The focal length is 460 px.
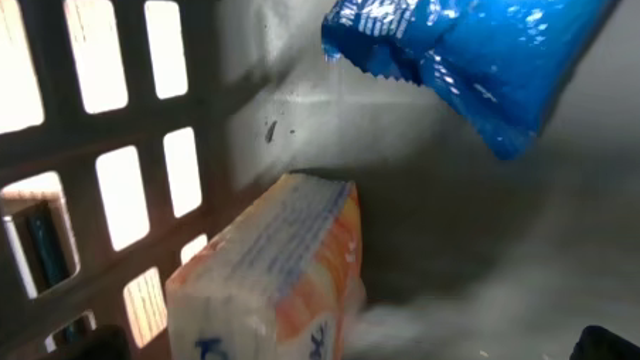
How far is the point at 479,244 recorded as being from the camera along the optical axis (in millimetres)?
142

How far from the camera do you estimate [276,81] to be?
144 millimetres

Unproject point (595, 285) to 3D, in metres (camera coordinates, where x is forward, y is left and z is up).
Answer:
(0.134, -0.084, -0.032)

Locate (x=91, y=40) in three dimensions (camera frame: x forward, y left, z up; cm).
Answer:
(10.6, 5.1, 3.1)

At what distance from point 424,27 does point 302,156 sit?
2.38 inches

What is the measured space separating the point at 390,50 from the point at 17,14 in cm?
7.7

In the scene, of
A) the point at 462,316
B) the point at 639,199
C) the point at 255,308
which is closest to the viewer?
the point at 255,308

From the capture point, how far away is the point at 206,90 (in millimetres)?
142

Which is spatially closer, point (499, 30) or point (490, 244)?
point (499, 30)

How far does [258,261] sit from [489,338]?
0.304 ft

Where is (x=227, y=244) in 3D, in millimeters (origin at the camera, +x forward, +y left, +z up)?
(107, 21, -15)

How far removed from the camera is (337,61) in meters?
0.14

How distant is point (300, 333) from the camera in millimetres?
93

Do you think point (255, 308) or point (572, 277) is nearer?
point (255, 308)

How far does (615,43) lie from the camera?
11.5 centimetres

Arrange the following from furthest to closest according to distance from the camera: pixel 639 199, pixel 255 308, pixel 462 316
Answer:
pixel 462 316, pixel 639 199, pixel 255 308

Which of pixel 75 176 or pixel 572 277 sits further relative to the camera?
pixel 572 277

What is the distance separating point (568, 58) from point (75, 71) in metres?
0.11

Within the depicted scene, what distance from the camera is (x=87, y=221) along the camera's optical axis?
10.9 centimetres

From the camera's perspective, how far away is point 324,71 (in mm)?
139

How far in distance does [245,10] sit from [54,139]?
6.6 centimetres

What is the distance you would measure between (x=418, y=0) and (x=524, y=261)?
0.09 meters

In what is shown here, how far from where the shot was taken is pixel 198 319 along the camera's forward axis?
3.61 inches
